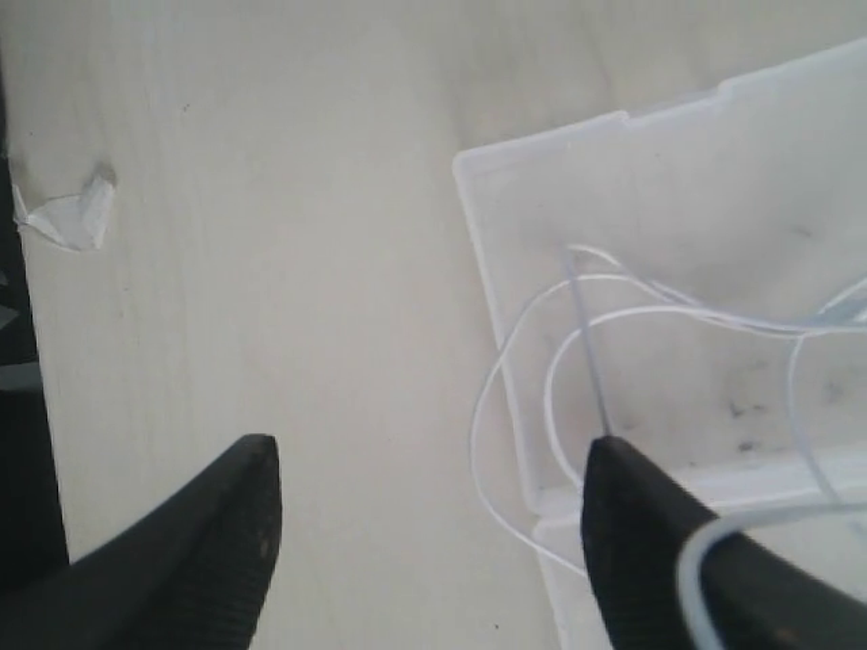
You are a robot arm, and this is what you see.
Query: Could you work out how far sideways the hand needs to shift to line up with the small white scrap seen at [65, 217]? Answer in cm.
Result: left by 12.0
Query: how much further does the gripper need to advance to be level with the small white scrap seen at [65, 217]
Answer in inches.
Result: 4.7
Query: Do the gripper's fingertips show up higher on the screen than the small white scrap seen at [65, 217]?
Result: no
